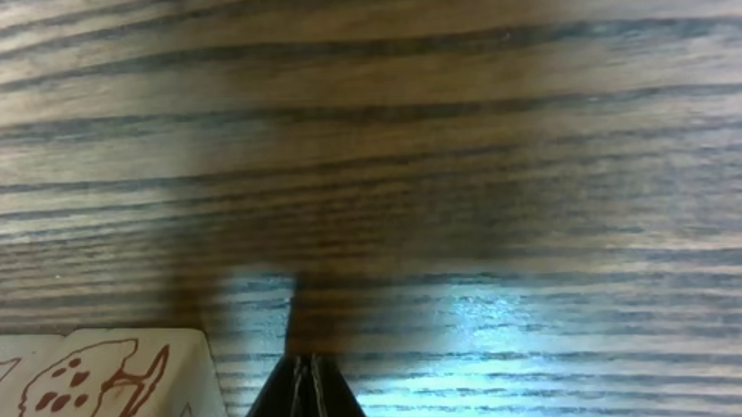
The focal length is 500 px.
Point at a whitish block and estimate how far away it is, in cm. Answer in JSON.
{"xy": [117, 416], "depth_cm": 7.6}
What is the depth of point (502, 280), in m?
0.08
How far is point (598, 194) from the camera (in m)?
0.07
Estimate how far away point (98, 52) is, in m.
0.08
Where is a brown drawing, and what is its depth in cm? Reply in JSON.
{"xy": [66, 390], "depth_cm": 8.4}
